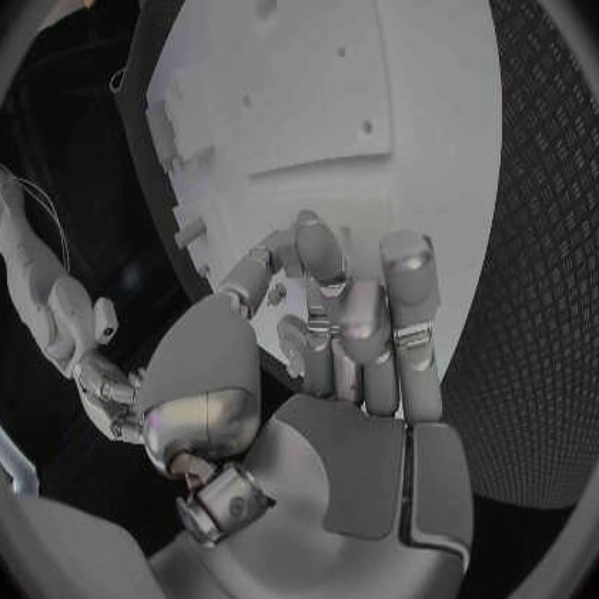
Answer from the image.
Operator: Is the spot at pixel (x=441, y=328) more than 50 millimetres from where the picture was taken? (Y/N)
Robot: Y
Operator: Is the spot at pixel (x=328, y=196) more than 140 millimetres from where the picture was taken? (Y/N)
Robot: N
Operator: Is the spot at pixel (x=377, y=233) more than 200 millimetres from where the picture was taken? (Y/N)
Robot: N
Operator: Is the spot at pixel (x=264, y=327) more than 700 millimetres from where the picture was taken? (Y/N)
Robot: N
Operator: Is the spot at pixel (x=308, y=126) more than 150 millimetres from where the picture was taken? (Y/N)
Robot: N
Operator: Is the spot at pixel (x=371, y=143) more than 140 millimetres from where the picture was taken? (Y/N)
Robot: N
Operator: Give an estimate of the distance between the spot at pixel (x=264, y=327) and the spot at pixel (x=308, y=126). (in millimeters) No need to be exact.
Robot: approximately 228 millimetres
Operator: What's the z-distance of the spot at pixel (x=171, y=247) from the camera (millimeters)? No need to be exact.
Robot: approximately 482 millimetres
